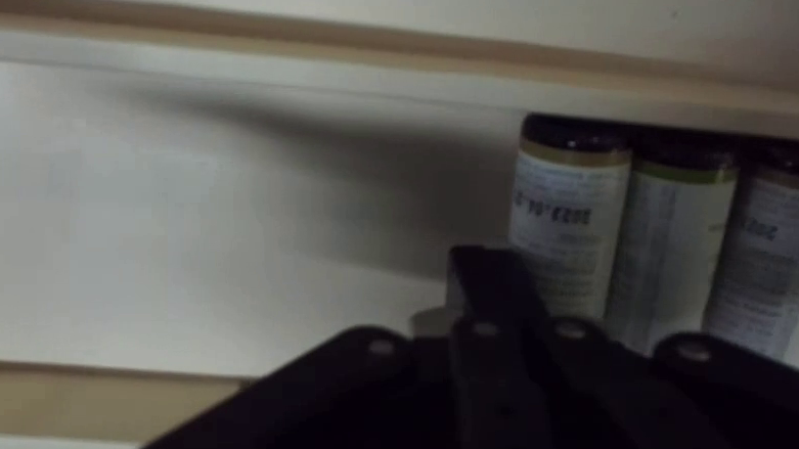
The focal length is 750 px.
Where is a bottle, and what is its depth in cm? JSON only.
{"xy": [566, 222], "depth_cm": 15.5}
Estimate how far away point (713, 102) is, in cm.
15.3
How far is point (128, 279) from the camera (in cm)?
18.2
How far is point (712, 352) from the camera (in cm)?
11.9
